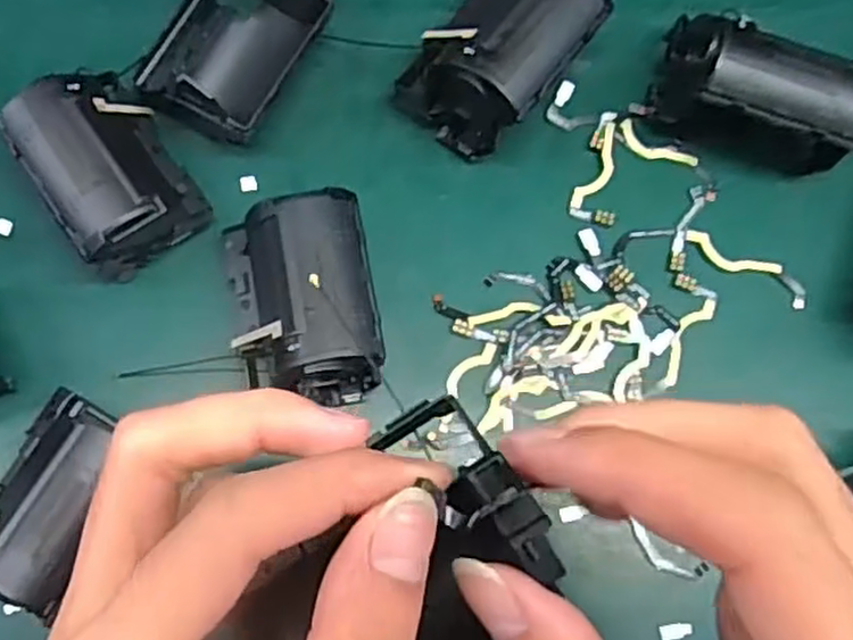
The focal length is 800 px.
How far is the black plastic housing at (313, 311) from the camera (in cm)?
28.5
